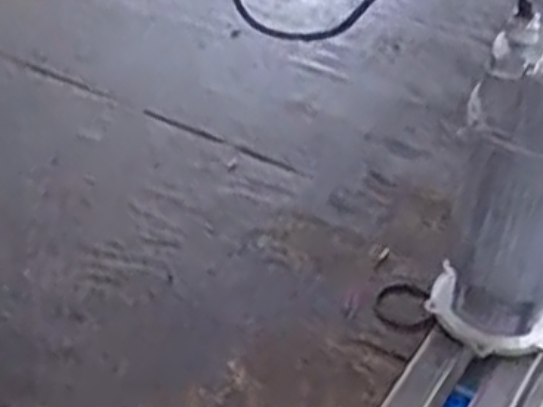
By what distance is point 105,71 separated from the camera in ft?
4.446

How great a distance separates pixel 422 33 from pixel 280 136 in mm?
348

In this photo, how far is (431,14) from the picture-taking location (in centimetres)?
151.4

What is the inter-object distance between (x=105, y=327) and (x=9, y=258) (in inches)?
5.99

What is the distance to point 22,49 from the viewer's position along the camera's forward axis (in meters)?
1.441

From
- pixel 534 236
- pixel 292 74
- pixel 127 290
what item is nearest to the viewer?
pixel 534 236

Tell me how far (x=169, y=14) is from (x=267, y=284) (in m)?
0.643

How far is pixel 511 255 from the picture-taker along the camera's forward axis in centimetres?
89.1

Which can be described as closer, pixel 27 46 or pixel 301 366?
pixel 301 366

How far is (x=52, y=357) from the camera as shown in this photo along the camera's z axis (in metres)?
0.936

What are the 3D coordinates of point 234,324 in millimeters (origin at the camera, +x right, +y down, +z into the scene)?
(-35, 116, 964)

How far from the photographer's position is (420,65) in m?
1.392

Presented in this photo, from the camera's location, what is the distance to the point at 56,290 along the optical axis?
100.7 centimetres

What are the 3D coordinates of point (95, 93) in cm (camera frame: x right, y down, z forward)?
(-22.7, -14.1, 131.3)

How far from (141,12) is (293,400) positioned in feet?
2.616

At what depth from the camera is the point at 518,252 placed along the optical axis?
888mm

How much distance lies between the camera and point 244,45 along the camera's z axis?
1.413 m

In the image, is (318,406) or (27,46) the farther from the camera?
(27,46)

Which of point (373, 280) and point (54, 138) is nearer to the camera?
point (373, 280)

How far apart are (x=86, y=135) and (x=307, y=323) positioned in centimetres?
42.2

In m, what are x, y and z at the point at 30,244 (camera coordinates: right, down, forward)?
(-0.253, 0.044, 1.067)

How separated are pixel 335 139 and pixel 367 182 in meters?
0.093

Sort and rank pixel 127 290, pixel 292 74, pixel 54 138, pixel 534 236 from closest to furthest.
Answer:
pixel 534 236 < pixel 127 290 < pixel 54 138 < pixel 292 74
